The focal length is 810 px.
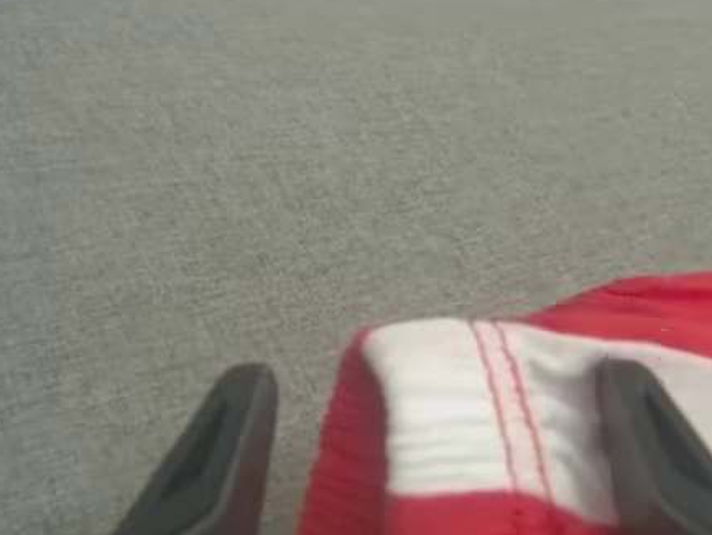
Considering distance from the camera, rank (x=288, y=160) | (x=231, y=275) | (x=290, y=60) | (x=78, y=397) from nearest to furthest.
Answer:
1. (x=78, y=397)
2. (x=231, y=275)
3. (x=288, y=160)
4. (x=290, y=60)

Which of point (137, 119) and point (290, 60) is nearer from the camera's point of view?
point (137, 119)

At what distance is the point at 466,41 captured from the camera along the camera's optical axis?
0.270 metres

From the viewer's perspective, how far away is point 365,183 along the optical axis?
20.5 cm

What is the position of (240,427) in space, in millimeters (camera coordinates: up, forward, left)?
(-18, 90, 13)

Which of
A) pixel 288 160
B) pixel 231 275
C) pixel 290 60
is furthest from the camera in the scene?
pixel 290 60

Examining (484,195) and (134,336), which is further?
(484,195)

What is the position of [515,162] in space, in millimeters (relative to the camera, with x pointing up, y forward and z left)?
(29, 224, -45)

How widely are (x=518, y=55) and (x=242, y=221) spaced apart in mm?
131

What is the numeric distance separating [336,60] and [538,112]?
6.3cm

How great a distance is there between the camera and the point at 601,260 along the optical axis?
0.200 meters

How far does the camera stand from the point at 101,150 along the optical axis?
0.644 feet

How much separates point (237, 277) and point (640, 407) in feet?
0.338

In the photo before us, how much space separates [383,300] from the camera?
178 millimetres

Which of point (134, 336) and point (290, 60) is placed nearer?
point (134, 336)

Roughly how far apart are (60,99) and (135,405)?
0.093 m

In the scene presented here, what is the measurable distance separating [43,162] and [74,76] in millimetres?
36

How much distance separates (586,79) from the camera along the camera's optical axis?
0.268 metres

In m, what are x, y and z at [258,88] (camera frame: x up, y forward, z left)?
(0.048, 0.227, 0.025)

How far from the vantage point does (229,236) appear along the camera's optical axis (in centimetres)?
18.3

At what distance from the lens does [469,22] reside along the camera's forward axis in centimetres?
28.2

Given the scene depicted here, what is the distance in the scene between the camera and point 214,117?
0.213 m
